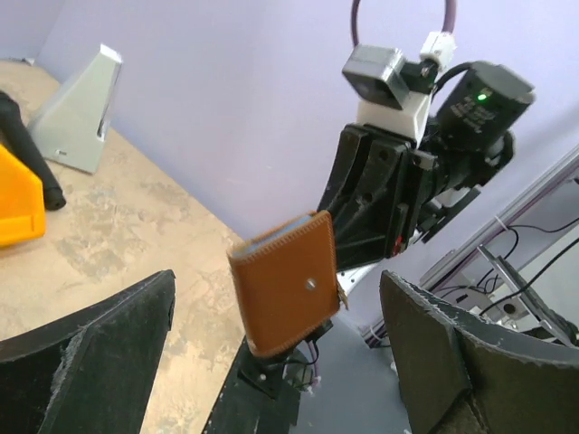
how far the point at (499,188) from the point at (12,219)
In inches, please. My estimate is 32.8 in.
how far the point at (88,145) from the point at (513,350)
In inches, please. My estimate is 26.4 in.
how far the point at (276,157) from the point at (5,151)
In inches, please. My estimate is 19.4 in.
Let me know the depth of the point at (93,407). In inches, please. I'd say 3.4 in.
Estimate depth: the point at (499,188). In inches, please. It's roughly 29.3 in from the lens.
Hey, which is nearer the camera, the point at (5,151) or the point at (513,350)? The point at (513,350), it seems.
